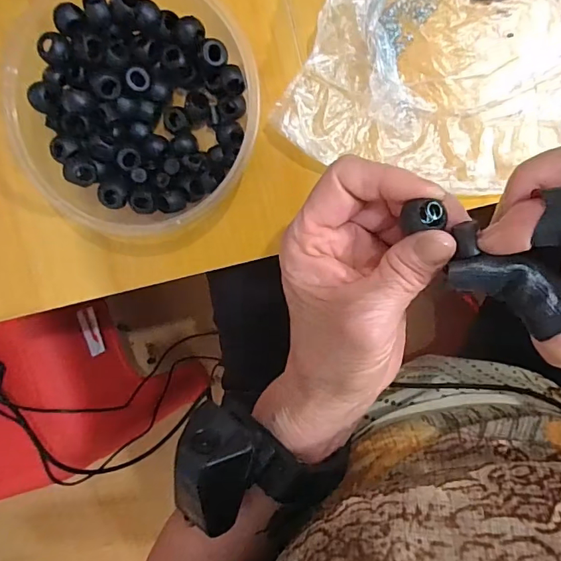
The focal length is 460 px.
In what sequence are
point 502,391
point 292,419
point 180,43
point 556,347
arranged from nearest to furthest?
1. point 556,347
2. point 292,419
3. point 180,43
4. point 502,391

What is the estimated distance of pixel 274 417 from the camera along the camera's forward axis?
22.7 cm

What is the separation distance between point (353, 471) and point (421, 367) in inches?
4.82

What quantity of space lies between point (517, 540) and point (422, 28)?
27.6 cm

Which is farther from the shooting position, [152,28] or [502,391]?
[502,391]

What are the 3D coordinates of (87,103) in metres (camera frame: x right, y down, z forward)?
(-0.112, -0.104, 0.282)

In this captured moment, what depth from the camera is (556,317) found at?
0.535ft

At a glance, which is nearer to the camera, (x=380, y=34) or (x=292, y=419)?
(x=292, y=419)

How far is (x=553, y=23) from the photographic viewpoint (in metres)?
0.262

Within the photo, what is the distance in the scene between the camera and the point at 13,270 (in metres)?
0.353

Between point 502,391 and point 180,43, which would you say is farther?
point 502,391

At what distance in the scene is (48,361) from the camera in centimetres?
58.2

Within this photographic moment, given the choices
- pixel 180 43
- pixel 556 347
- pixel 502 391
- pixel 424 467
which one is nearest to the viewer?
pixel 556 347

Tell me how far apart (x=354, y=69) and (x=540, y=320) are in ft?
0.624

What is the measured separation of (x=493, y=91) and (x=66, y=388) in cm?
56.6

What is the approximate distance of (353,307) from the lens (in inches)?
6.96

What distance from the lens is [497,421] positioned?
253mm

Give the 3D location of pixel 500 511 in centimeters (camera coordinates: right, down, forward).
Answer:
(8.6, 9.1, 17.5)

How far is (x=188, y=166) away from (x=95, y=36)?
0.280 ft

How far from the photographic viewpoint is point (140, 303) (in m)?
0.941

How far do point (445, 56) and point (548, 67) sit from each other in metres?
0.061

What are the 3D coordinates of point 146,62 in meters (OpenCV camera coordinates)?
(-0.080, -0.133, 0.288)

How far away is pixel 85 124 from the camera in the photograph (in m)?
0.286
